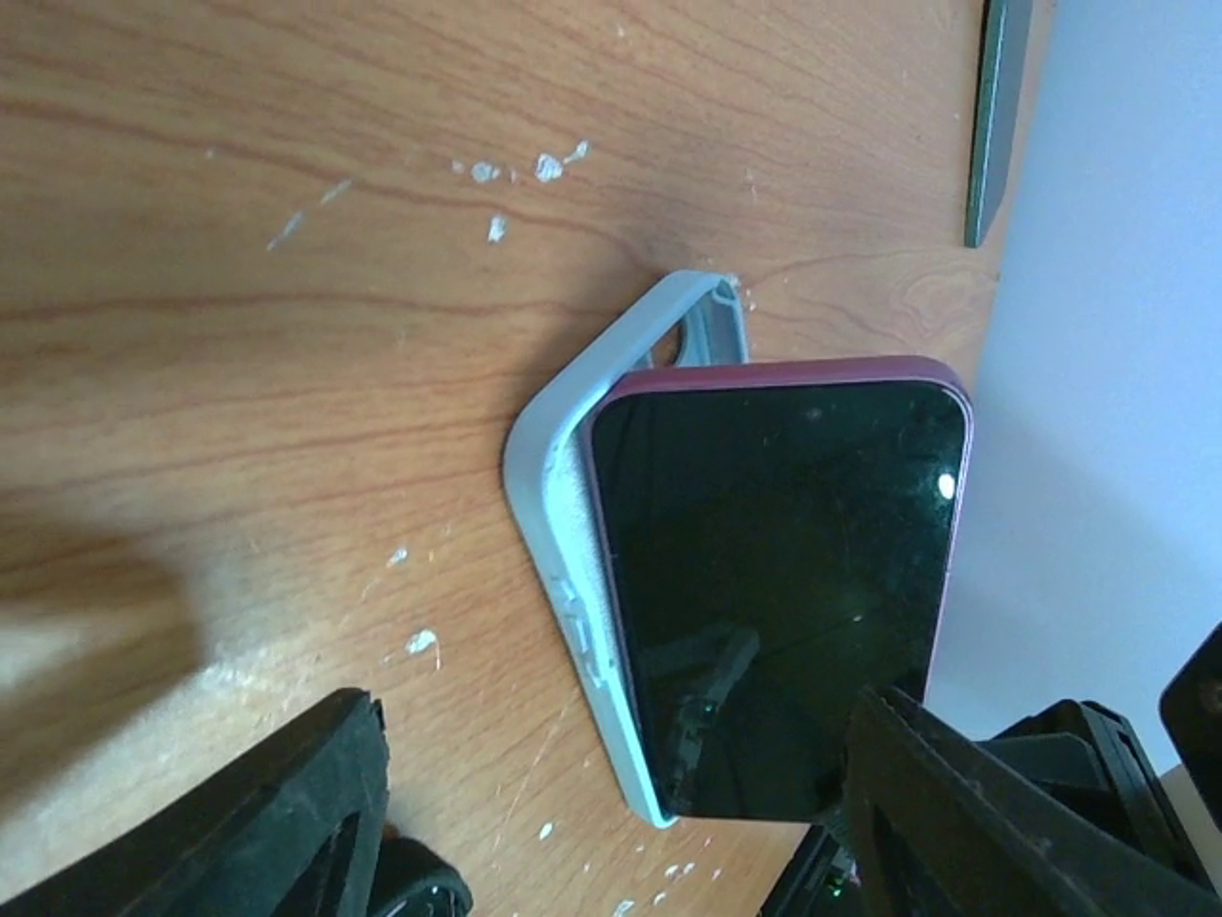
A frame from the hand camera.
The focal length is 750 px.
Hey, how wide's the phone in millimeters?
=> 67 mm.
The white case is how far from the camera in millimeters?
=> 132 mm.
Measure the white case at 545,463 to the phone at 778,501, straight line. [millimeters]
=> 46 mm.
